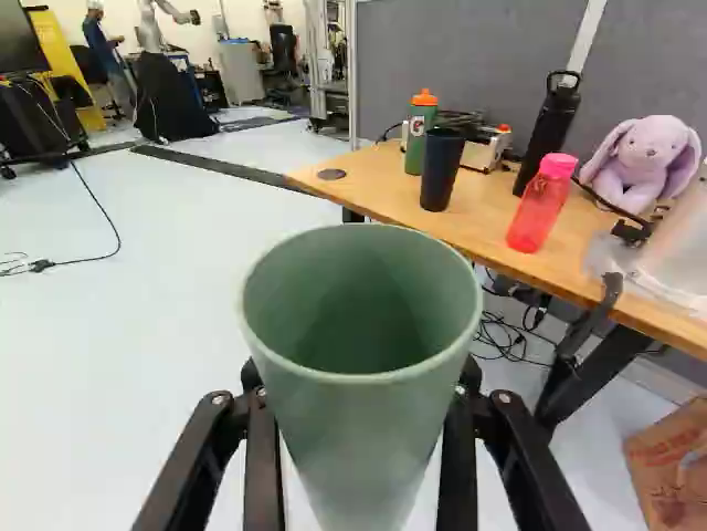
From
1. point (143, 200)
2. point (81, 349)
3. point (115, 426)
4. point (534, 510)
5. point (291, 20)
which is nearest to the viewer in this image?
point (534, 510)

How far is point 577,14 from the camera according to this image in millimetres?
650

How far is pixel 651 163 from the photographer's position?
1.788 feet

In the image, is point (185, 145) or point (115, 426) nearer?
point (115, 426)

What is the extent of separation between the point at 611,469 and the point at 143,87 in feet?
16.704

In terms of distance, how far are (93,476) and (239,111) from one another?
20.026 ft

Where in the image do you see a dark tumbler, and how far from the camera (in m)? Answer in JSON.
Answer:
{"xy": [441, 173], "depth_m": 0.558}

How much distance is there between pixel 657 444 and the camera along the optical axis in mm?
687

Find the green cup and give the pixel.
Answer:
(362,426)

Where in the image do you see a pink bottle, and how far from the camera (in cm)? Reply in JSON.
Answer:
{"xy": [541, 204], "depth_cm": 44.3}

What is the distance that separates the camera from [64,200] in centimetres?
220.3

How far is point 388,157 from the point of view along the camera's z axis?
3.037ft

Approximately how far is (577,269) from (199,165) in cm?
340.5

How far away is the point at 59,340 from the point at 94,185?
84.08 inches

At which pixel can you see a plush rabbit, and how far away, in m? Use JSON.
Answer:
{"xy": [641, 166], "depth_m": 0.558}

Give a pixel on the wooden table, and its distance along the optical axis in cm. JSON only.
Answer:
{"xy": [382, 183], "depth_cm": 76.2}

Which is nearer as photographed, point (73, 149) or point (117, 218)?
point (117, 218)

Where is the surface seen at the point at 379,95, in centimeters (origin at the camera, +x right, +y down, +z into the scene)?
(7.3, -78.6, 115.0)

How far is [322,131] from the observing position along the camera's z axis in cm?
395.5

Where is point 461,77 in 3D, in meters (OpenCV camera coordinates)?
(0.341, -0.684, 0.906)

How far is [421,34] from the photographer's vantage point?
92.2cm

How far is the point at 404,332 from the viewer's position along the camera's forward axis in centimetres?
12.7
